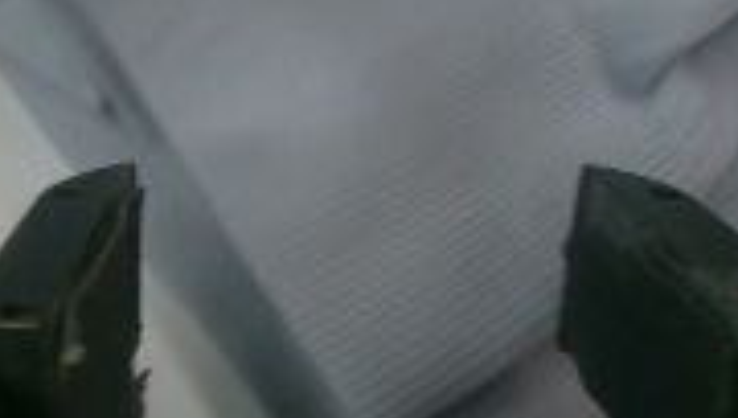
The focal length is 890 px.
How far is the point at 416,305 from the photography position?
0.10 m

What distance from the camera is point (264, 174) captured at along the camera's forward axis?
99 mm

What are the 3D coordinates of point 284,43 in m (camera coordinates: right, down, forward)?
(-0.009, -0.018, 0.097)

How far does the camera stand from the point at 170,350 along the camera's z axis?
5.23 inches

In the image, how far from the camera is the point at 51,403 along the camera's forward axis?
0.223 ft

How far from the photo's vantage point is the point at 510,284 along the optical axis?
0.337 ft

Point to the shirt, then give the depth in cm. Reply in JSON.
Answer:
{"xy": [383, 67], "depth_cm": 9.9}

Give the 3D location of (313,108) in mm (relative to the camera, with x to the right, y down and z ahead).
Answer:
(-6, -11, 99)

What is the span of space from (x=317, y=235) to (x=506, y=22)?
32 mm

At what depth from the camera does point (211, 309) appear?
0.421 feet

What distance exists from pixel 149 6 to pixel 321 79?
0.02 meters

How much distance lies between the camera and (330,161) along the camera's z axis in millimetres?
100

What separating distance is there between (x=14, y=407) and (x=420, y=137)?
0.05 m

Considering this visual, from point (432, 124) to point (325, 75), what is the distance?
0.01 m

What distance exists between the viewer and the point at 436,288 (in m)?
0.10
